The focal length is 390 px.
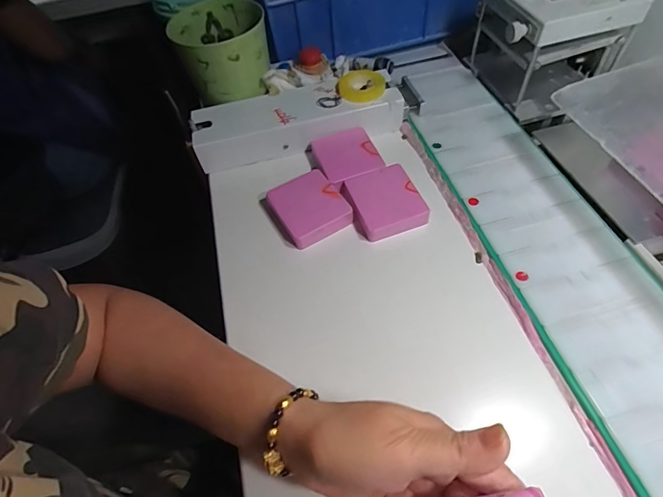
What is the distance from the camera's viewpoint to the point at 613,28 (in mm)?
433

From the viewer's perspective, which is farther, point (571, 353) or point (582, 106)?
point (582, 106)

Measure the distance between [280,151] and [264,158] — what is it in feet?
0.07

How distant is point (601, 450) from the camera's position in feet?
0.93

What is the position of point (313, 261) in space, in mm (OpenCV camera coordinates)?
(-23, 17, 502)

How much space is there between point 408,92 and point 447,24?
18.3 centimetres

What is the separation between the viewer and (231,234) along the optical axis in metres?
0.50

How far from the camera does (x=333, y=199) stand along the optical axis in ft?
1.36

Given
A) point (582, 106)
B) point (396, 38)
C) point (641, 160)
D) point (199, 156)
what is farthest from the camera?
point (396, 38)

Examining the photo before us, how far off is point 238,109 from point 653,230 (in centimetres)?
47.1

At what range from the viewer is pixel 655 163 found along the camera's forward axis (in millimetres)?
306

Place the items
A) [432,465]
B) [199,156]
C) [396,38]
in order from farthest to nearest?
1. [396,38]
2. [199,156]
3. [432,465]

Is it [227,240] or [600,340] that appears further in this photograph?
[227,240]

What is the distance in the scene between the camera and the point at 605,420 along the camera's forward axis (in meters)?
0.29

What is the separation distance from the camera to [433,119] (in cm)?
50.0

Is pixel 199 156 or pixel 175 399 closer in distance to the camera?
pixel 175 399

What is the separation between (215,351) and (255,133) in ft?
0.89

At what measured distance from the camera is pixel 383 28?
1.937 ft

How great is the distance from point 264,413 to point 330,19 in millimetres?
539

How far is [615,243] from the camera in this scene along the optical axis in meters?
0.37

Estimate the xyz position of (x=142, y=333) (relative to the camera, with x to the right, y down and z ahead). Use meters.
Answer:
(-0.142, 0.064, 0.294)

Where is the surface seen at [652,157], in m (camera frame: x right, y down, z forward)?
(0.255, -0.072, 0.310)

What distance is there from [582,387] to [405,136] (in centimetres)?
33.0
